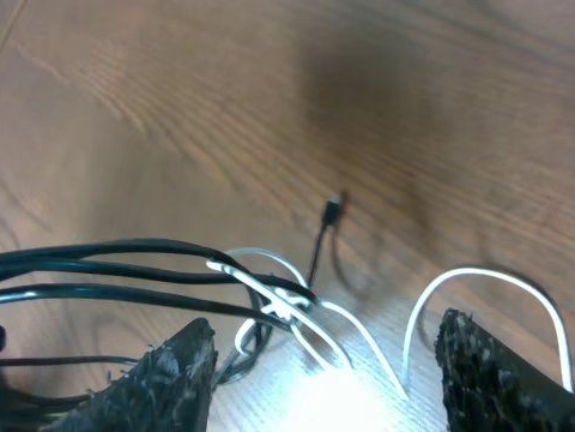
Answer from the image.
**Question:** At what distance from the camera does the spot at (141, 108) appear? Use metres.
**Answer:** 0.501 m

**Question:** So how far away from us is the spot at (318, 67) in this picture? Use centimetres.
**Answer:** 37.2 cm

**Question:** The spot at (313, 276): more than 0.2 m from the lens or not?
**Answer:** yes

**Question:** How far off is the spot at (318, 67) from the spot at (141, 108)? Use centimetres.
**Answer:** 24.8 cm

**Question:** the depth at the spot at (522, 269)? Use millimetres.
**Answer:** 249 mm

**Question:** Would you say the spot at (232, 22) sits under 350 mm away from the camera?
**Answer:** no

